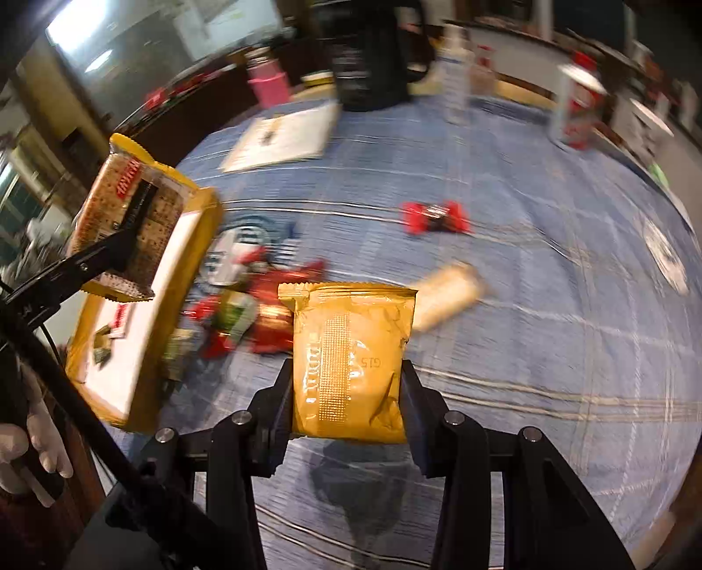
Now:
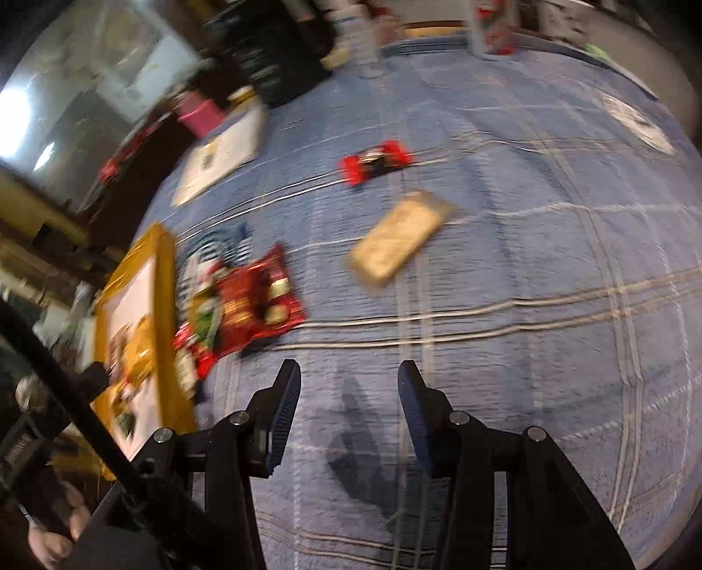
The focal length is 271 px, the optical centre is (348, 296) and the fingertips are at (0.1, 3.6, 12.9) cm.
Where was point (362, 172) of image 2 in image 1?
[423, 224]
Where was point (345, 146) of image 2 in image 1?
[411, 186]
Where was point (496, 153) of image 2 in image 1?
[539, 253]
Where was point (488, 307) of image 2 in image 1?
[488, 382]
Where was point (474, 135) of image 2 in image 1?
[526, 230]
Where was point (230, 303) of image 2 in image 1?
[268, 307]
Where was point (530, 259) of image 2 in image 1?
[534, 354]
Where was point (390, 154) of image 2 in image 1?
[452, 217]
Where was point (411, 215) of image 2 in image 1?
[453, 284]
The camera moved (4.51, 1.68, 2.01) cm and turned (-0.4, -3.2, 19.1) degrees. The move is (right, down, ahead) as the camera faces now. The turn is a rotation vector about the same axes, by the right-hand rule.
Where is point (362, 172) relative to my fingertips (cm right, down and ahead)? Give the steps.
Same point in image 1: (423, 224)
Lens distortion: small
Without the rotation = (423, 224) rotated by (0.4, 3.2, -19.1) degrees = (411, 197)
Parallax in x = 411 - 362 = 49 px
Pixels from centre = 411 - 348 = 63 px
Depth = (focal length × move right - pixels from centre × move ahead) / parallax = (271 × 4.51 - 63 × 2.01) / 49 = (1222.21 - 126.63) / 49 = 1095.58 / 49 = 22.4 cm
Right of the camera ≈ 1.3 cm
Down from the camera ≈ -11.1 cm
Offset = (right, down, depth) - fingertips = (1.3, -11.1, 22.4) - (0.1, 3.6, 12.9) = (1.2, -14.7, 9.5) cm
Is that point where the fingertips would close? no
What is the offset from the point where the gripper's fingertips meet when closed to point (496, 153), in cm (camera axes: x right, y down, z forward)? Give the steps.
Same point in image 1: (539, 253)
Lens distortion: too large to triangulate
Depth by eye ≈ 18.0 cm
Right of the camera ≈ 12.5 cm
Down from the camera ≈ -12.1 cm
Offset = (right, down, depth) - fingertips = (12.5, -12.1, 18.0) - (0.1, 3.6, 12.9) = (12.4, -15.7, 5.1) cm
Is that point where the fingertips would close? no
